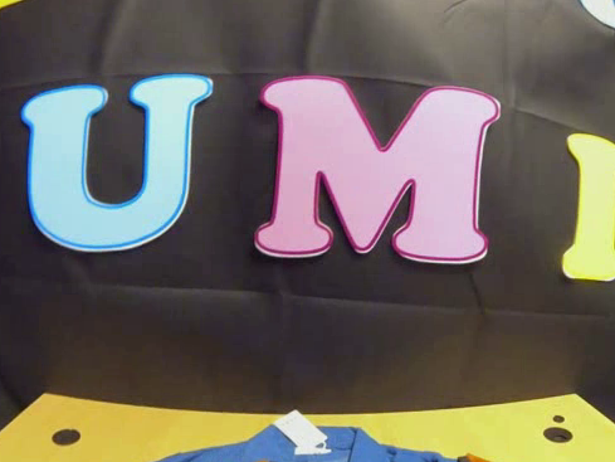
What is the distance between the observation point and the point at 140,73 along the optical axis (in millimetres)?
602

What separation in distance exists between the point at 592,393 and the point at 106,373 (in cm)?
107.5

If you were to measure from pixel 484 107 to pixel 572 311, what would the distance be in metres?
0.480

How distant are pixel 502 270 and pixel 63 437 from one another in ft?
2.815

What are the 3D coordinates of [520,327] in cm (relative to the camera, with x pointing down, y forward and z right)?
(19.9, 66.2, 40.0)

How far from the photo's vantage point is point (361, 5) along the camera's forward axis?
59.8cm

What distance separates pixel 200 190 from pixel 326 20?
1.259 ft

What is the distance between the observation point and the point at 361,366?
664 millimetres

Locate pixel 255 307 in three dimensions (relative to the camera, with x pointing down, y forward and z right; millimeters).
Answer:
(142, 651, -87)

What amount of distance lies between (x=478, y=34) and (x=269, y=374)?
792 millimetres

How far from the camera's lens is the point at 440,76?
0.609m

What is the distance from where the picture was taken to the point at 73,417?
1.955 feet

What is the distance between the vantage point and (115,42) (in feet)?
1.955

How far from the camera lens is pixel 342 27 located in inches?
23.77

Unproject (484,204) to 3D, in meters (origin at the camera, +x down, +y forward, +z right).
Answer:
(-0.058, 0.632, 0.295)

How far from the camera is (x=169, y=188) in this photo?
24.23 inches

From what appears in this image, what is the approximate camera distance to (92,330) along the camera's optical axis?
2.159 ft

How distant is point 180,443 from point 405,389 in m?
0.424
